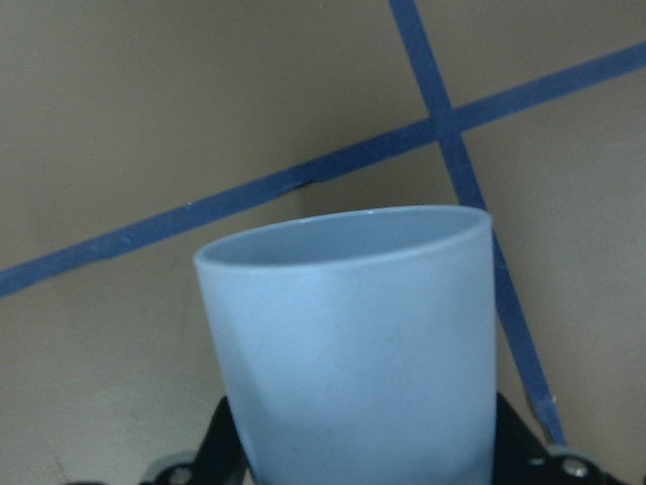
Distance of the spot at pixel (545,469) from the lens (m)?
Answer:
0.109 m
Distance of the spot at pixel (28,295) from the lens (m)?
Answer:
0.188 m
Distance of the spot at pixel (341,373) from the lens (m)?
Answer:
0.113 m
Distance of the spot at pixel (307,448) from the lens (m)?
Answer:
0.118 m
